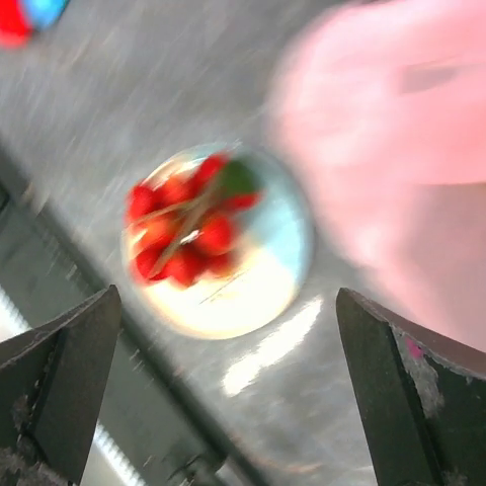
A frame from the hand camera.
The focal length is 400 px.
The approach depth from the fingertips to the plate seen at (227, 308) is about 6.0 inches.
